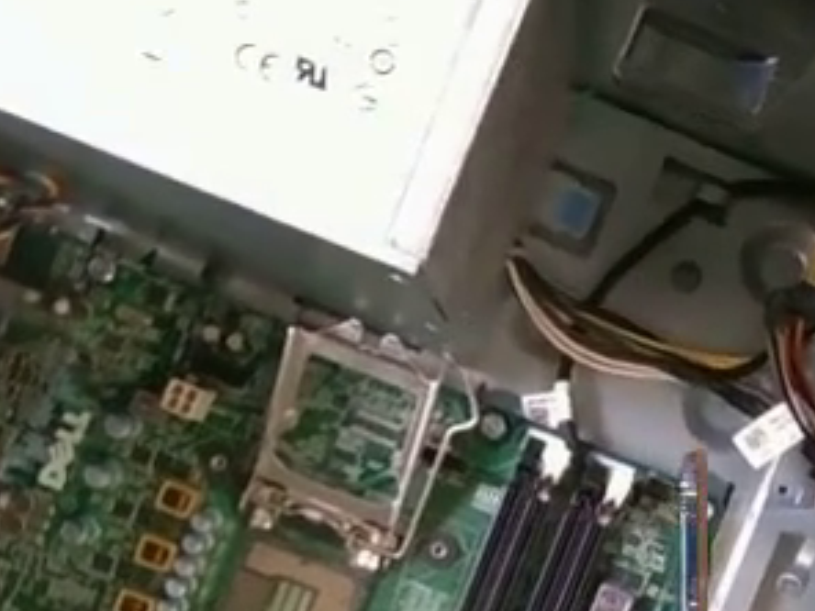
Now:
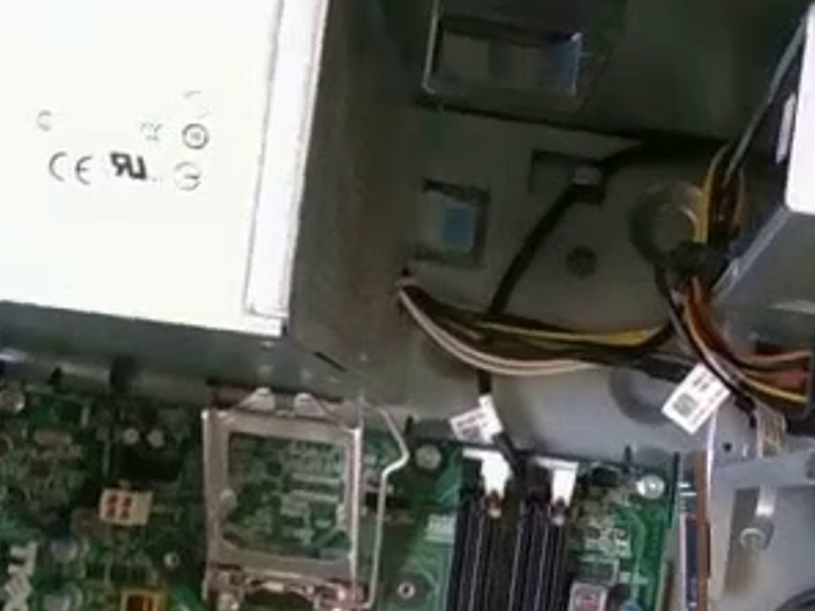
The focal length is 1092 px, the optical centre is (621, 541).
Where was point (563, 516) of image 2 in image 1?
[609, 516]
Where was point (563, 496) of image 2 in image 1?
[615, 498]
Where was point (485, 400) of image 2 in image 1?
[561, 385]
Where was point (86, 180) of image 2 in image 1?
[267, 76]
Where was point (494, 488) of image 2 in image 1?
[550, 473]
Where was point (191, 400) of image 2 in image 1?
[276, 313]
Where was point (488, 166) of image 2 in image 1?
[621, 161]
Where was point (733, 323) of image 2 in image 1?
out of view
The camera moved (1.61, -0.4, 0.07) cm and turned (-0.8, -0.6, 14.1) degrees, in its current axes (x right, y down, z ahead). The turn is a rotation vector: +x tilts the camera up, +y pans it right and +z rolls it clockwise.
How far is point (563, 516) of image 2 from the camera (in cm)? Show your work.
Match in image 1: (609, 516)
Lens distortion: small
With the camera's turn undone = (609, 516) rotated by (0.8, 0.6, -14.1) degrees = (613, 503)
Disparity in x = 613 - 563 = 50 px
Pixels from centre = 613 - 621 = -8 px
Depth = (focal length × move right - pixels from centre × move ahead) / disparity = (1092 × 1.61 - (-8) × 0.07) / 50 = (1758.12 - (-0.56)) / 50 = 1758.68 / 50 = 35.2 cm
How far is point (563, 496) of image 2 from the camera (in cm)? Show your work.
Match in image 1: (615, 498)
Lens distortion: small
With the camera's turn undone = (615, 498) rotated by (0.8, 0.6, -14.1) degrees = (614, 484)
Disparity in x = 614 - 563 = 51 px
Pixels from centre = 614 - 621 = -7 px
Depth = (focal length × move right - pixels from centre × move ahead) / disparity = (1092 × 1.61 - (-7) × 0.07) / 51 = (1758.12 - (-0.49)) / 51 = 1758.61 / 51 = 34.5 cm
